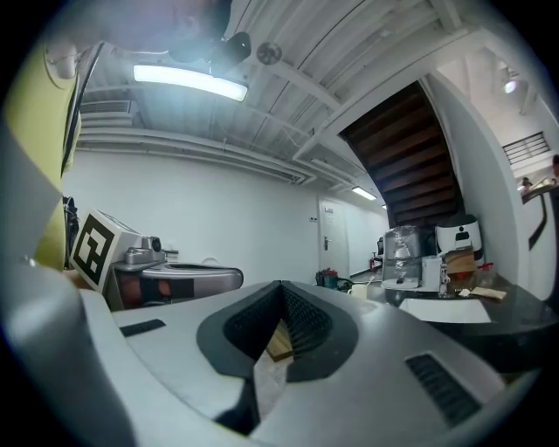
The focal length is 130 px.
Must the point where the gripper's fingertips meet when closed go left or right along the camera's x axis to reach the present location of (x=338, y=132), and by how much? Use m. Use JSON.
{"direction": "right", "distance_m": 0.792}

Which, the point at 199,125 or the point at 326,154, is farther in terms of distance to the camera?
the point at 326,154

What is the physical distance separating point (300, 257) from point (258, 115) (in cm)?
256.6

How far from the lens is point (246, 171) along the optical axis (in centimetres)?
235.0

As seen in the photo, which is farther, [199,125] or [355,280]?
[355,280]

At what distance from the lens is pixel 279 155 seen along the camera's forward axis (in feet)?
7.943

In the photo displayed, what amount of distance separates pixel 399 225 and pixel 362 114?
2.324m

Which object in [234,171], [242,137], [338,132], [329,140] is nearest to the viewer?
[338,132]

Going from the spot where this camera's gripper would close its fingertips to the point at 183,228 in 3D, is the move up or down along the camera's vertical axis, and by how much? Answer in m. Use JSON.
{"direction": "down", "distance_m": 0.094}

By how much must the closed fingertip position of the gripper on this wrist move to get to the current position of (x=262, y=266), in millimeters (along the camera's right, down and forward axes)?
(-324, 773, 2051)

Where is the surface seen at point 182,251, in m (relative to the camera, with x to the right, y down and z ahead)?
(-1.443, 0.473, 1.614)

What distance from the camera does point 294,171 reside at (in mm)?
2467

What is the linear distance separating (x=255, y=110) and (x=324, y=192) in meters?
2.534

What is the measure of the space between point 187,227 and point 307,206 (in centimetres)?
234.1

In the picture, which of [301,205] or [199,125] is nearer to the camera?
[199,125]

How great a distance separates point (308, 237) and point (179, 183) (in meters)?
2.604

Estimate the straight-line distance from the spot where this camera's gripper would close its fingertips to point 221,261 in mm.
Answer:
2072

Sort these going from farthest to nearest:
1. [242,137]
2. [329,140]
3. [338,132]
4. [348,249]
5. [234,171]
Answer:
[348,249] > [234,171] > [242,137] > [329,140] > [338,132]

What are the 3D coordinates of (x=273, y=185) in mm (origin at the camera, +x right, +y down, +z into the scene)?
(-161, -658, 2584)

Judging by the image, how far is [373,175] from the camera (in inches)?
75.49

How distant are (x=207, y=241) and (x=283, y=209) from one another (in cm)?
147.7

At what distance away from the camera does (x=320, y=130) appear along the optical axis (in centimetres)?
152.2

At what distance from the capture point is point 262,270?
2.145 meters

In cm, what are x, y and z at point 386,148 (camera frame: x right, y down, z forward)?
(156.6, -104.3, 153.1)

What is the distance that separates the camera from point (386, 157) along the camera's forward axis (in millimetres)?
1551

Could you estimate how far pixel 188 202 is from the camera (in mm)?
1776

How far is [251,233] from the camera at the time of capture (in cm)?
218.2
